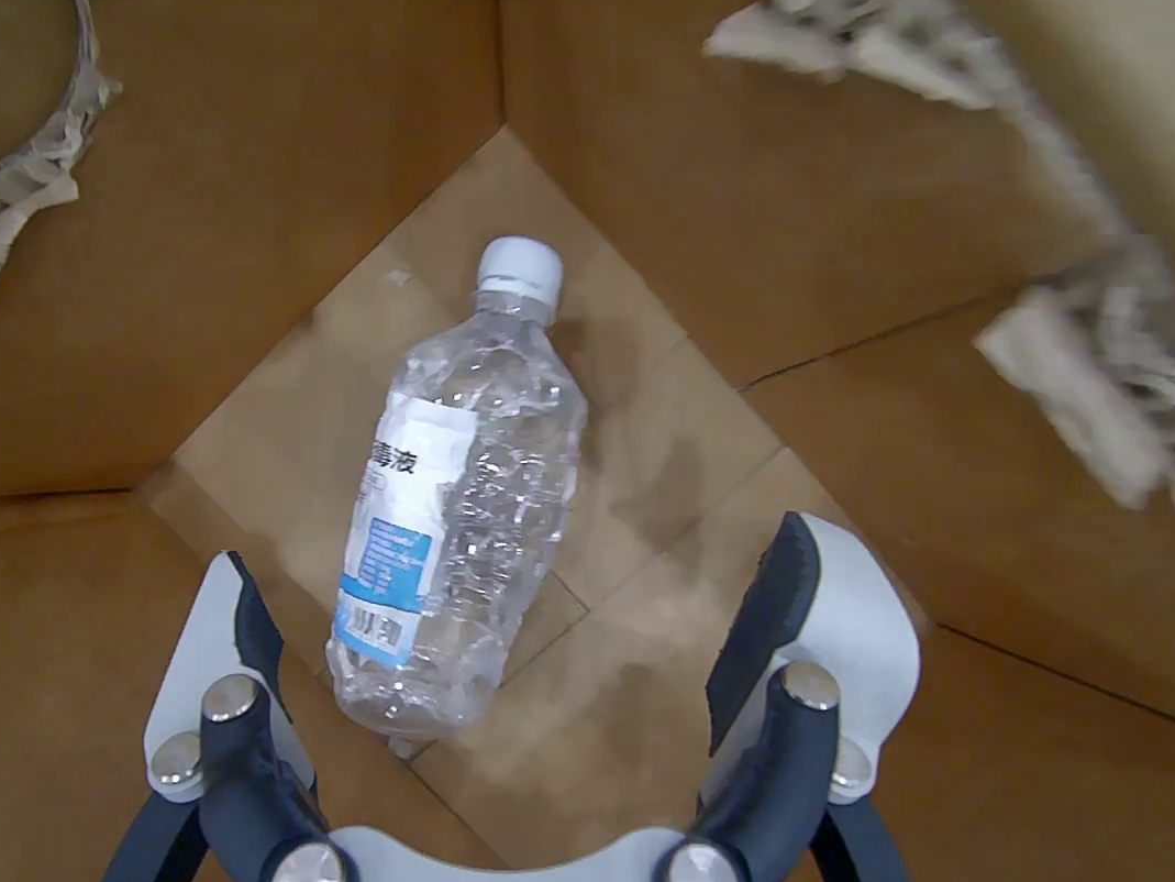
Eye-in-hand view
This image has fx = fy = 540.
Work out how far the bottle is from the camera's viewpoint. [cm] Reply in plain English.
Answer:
Maybe 18.8 centimetres.
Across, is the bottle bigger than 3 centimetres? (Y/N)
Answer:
Y
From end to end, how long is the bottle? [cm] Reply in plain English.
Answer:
Approximately 18.5 centimetres.
